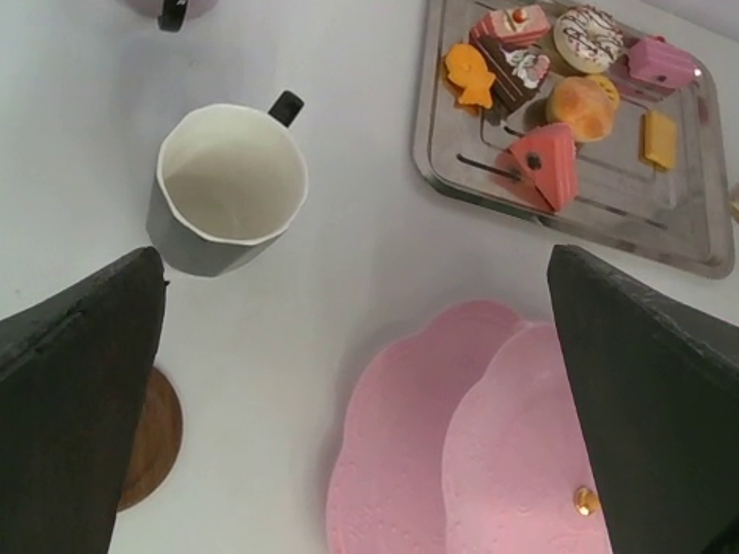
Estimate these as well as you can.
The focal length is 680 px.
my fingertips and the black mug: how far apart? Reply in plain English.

My estimate: 12.7 in.

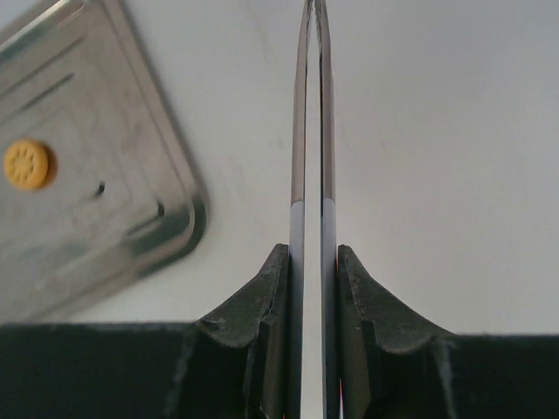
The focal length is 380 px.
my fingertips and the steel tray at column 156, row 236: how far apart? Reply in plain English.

My estimate: 8.3 in.

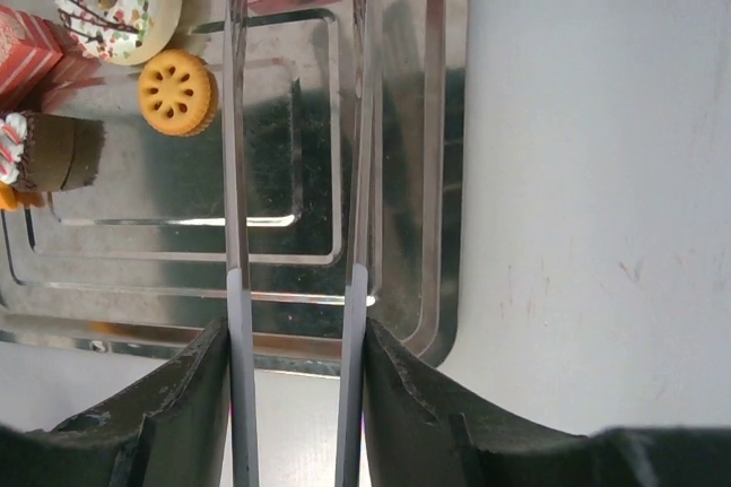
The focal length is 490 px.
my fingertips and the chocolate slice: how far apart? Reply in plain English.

My estimate: 9.0 in.

